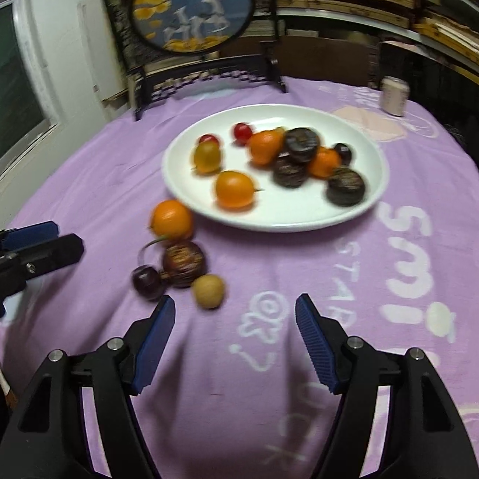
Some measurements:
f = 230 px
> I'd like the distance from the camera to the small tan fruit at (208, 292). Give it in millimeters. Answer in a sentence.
In camera coordinates, the small tan fruit at (208, 292) has a depth of 152mm.
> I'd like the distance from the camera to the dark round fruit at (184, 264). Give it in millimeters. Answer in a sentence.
In camera coordinates, the dark round fruit at (184, 264) has a depth of 169mm.
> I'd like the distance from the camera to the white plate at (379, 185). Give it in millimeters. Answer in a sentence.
In camera coordinates, the white plate at (379, 185) has a depth of 182mm.
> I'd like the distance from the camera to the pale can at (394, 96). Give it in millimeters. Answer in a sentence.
In camera coordinates, the pale can at (394, 96) has a depth of 333mm.
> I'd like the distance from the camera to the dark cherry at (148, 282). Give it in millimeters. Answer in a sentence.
In camera coordinates, the dark cherry at (148, 282) has a depth of 158mm.
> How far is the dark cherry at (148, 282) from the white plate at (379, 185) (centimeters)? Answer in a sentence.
The actual distance between the dark cherry at (148, 282) and the white plate at (379, 185) is close to 22.1cm.
